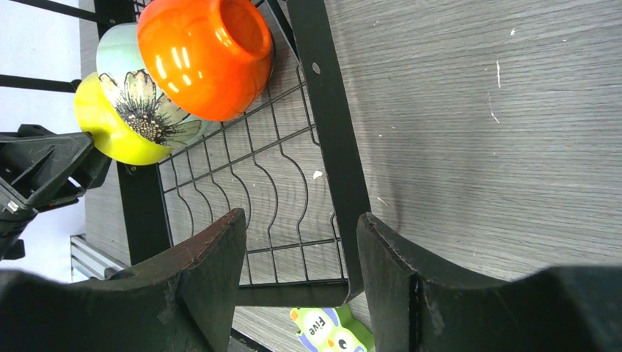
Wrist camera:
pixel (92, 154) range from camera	32.9 cm.
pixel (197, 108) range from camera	24.7 cm.
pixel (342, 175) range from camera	20.7 cm.
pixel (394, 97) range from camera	23.5 cm.
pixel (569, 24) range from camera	17.2 cm.
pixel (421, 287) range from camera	6.7 cm.
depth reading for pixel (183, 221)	38.4 cm.
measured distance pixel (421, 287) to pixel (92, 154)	36.5 cm.
